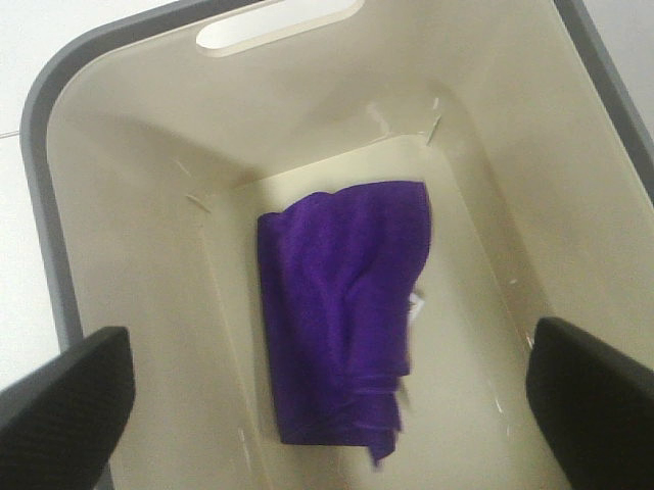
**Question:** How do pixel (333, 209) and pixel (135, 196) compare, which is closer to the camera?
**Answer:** pixel (135, 196)

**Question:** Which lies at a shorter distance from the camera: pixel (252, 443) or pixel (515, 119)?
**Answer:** pixel (515, 119)

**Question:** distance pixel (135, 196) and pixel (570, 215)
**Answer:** ~25.1 cm

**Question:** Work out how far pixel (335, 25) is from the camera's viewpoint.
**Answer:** ~28.1 cm

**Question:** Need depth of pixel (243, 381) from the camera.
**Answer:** ~39.5 cm

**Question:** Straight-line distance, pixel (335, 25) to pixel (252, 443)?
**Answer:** ~29.6 cm

